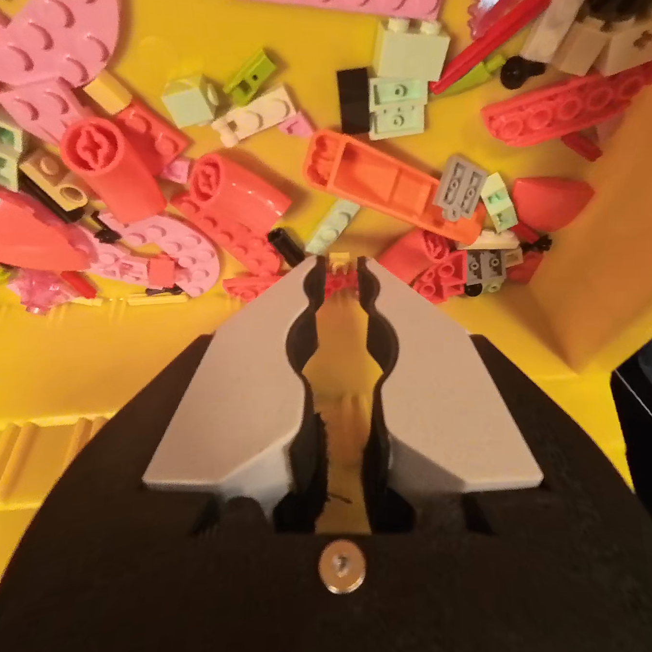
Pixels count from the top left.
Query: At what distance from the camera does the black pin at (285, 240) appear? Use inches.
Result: Roughly 5.4 inches.
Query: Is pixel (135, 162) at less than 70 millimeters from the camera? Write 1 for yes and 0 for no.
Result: 0
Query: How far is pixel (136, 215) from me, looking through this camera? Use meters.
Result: Estimated at 0.117 meters.
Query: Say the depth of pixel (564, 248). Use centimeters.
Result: Its depth is about 14.5 centimeters.
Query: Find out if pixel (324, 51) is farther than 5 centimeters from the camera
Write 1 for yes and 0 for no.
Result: 1
